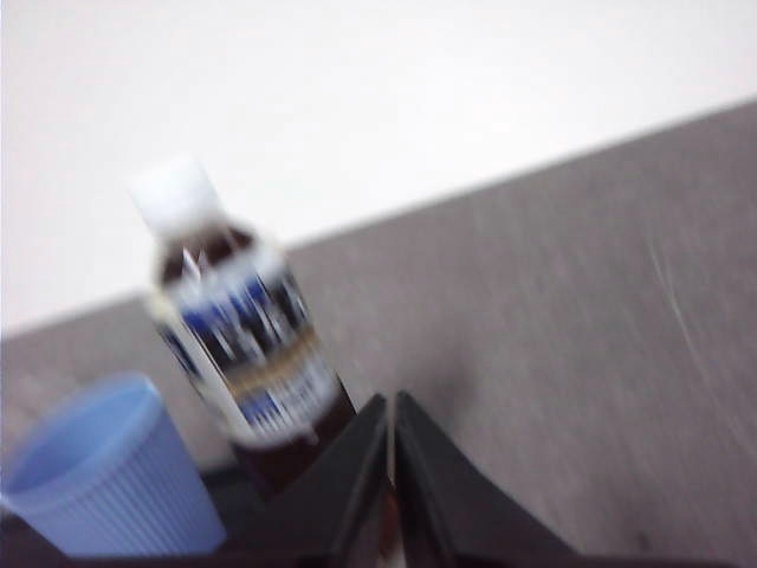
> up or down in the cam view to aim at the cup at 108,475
Down.
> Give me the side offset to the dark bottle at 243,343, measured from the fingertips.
0.059 m left.
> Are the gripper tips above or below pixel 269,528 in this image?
Above.
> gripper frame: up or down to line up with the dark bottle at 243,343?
Down.
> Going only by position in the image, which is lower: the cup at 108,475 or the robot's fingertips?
The cup at 108,475.
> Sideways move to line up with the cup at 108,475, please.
0.128 m left.
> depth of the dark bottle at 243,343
About 0.216 m.
